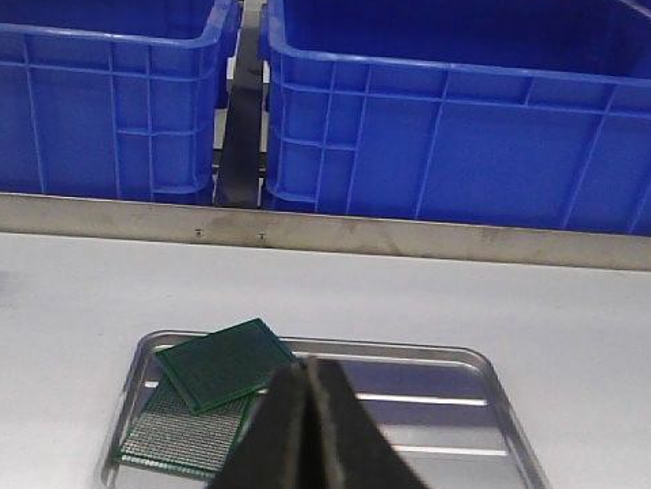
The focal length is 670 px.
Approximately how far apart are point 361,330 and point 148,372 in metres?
0.16

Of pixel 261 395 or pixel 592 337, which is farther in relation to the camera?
pixel 592 337

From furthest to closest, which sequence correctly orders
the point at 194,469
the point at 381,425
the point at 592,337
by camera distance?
the point at 592,337 → the point at 381,425 → the point at 194,469

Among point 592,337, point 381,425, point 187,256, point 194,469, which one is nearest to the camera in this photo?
point 194,469

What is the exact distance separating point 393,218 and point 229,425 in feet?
0.94

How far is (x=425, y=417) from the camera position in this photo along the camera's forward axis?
1.364 feet

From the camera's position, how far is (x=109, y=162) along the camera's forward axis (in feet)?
1.86

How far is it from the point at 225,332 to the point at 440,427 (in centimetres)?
15.4

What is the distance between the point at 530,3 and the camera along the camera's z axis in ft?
2.67

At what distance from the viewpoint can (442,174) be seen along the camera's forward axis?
59.3 cm

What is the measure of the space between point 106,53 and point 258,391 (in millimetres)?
287

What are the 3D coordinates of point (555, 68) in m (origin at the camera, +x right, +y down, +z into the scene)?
(0.288, -0.221, 0.856)

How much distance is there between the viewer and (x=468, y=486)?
0.37 m

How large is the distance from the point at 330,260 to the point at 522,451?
0.831ft

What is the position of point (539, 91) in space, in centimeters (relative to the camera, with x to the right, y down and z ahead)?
(17.2, -12.4, 55.0)

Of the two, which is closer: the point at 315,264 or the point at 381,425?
the point at 381,425

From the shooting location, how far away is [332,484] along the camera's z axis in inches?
3.08

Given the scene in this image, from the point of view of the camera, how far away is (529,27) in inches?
32.64

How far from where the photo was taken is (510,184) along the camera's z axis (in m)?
0.60

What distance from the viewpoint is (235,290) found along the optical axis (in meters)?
0.53

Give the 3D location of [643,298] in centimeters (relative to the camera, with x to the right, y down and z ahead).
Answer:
(27.3, 4.6, 59.3)

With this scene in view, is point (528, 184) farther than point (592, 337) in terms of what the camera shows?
Yes

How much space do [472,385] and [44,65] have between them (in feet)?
1.30
